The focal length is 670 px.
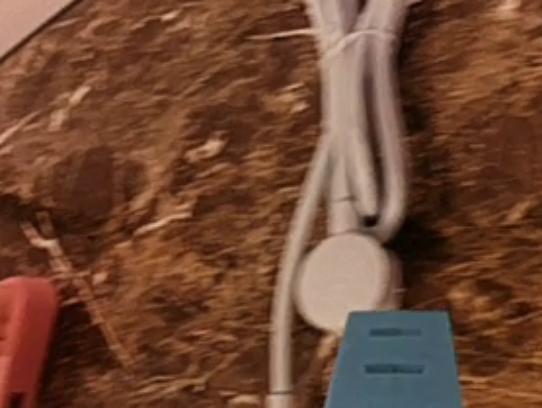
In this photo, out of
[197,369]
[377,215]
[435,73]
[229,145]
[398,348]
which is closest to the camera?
[398,348]

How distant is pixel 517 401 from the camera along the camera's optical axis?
0.21 m

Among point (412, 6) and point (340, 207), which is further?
point (412, 6)

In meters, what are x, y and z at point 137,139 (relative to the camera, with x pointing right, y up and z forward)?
(-0.081, 0.039, 0.397)

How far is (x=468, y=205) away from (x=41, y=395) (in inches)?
12.00

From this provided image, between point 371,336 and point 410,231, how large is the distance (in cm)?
17.5

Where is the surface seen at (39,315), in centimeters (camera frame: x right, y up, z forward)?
(-14.7, -6.7, 40.1)

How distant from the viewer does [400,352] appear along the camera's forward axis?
8.7 centimetres

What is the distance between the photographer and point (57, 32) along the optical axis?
51.3cm

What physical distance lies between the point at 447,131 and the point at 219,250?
5.06 inches

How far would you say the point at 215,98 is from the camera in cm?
35.9

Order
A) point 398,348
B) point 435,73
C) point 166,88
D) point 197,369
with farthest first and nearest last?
1. point 166,88
2. point 197,369
3. point 435,73
4. point 398,348

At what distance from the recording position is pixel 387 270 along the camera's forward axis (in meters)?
0.23

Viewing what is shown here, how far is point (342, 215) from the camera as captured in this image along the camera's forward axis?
0.25m

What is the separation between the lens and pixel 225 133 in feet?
1.14

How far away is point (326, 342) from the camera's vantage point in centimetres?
27.4

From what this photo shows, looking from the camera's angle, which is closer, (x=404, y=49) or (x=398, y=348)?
(x=398, y=348)

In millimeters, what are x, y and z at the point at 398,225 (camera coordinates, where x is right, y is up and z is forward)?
(51, -9, 264)

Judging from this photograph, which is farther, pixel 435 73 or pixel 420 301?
pixel 435 73

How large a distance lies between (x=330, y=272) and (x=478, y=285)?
0.181 ft

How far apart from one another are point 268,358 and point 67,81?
0.940 feet

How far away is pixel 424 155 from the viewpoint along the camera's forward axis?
10.45 inches

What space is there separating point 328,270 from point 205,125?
146mm
